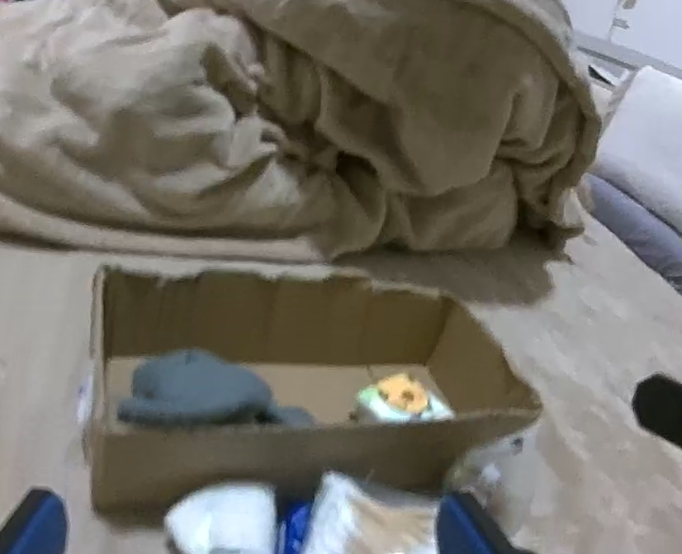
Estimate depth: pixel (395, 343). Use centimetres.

about 37.4 centimetres

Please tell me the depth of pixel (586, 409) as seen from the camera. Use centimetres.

about 43.0 centimetres

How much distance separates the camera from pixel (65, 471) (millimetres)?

about 215 millimetres

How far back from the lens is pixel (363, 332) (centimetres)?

about 35.9 centimetres

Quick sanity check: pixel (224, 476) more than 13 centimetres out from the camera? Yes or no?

yes

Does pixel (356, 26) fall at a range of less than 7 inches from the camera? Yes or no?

no

